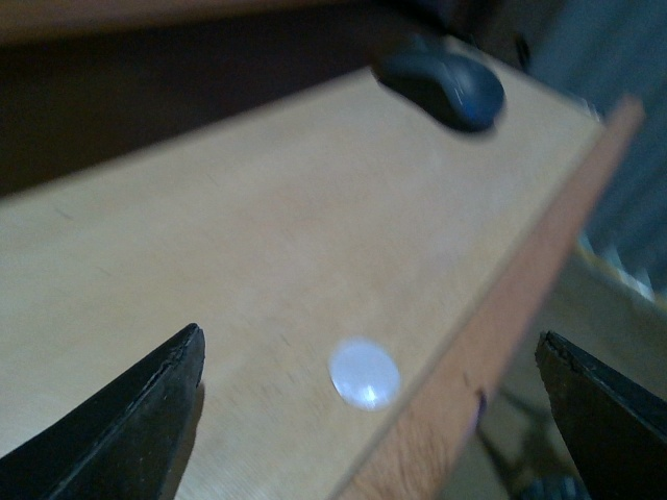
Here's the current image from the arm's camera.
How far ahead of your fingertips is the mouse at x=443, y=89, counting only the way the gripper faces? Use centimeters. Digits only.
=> 23.1
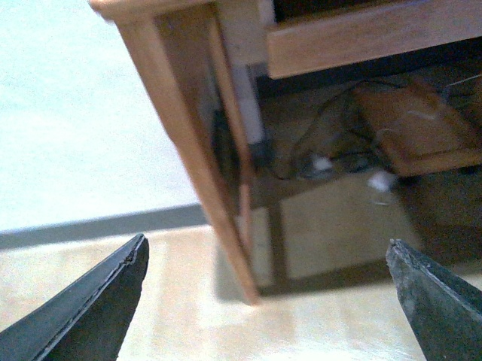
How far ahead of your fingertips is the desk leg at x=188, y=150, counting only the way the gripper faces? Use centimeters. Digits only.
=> 28.1
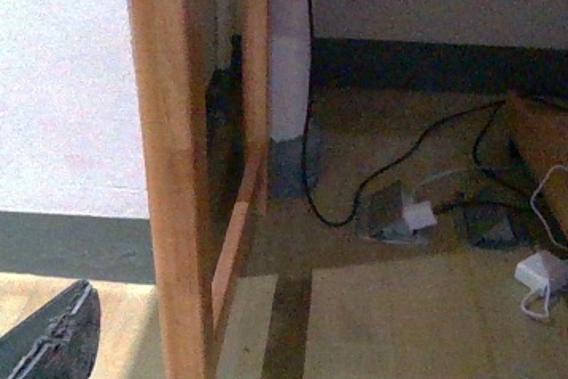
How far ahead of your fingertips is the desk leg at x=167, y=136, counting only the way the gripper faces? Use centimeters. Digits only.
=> 30.7
